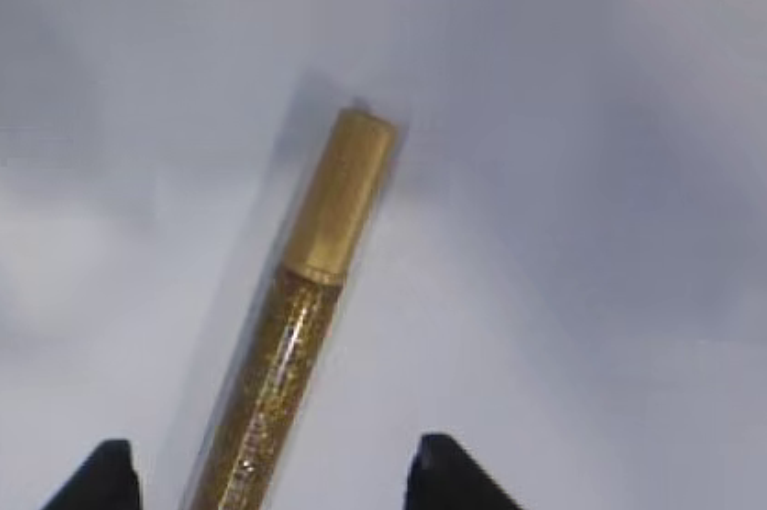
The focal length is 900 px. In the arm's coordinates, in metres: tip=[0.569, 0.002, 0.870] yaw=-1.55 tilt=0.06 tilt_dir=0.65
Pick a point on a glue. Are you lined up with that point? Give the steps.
Glue: pixel (270, 391)
Where the gripper would land: (272, 291)
Offset right in the image ≈ 0.000 m
Offset up in the image ≈ -0.020 m
Image right, in the arm's axes = (cos(yaw), sin(yaw)) = (cos(-1.55), sin(-1.55)) = (0.021, -1.000)
Image up, in the arm's axes = (-sin(yaw), cos(yaw)) = (1.000, 0.021)
Move = offset right * image right + offset up * image up = 0.000 * (0.021, -1.000) + (-0.020) * (1.000, 0.021) = (-0.020, 0.000) m
Goal = tip + move = (0.569, 0.002) + (-0.020, 0.000) = (0.549, 0.002) m
Distance to move = sqrt((-0.020)^2 + 0.000^2) = 0.02000 m
Lined up (within 0.02 m)? 0.02000 >= 0.02, so no
